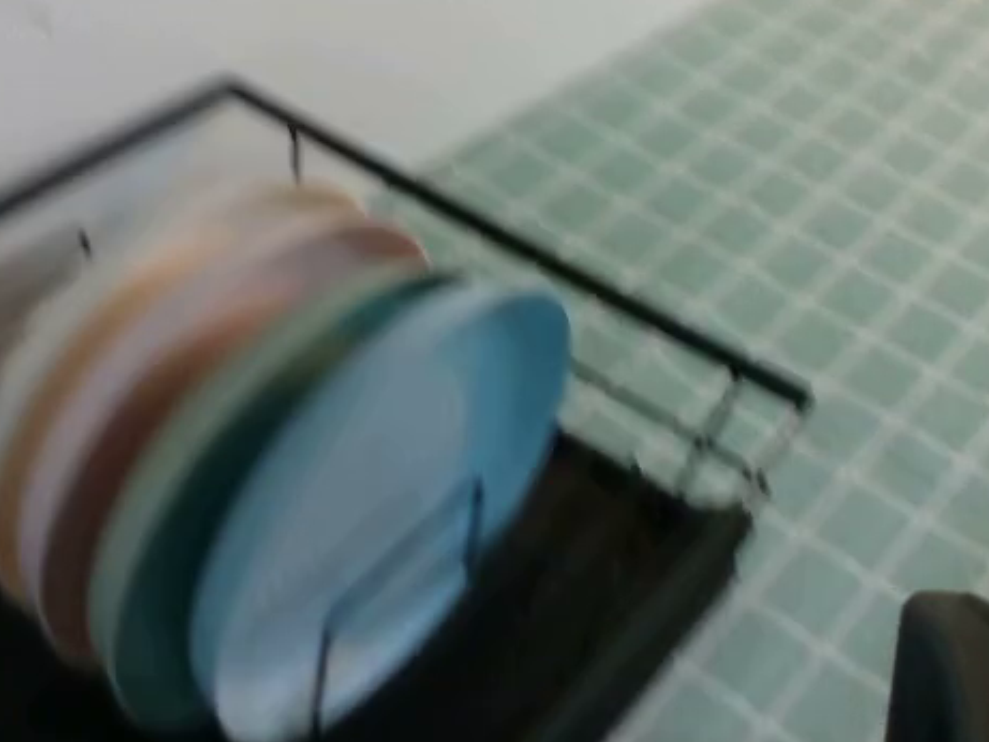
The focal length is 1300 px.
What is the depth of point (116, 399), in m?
0.36
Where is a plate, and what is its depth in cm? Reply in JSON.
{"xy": [443, 406], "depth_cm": 45.2}
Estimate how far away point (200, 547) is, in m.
0.37
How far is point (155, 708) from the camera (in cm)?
40.3
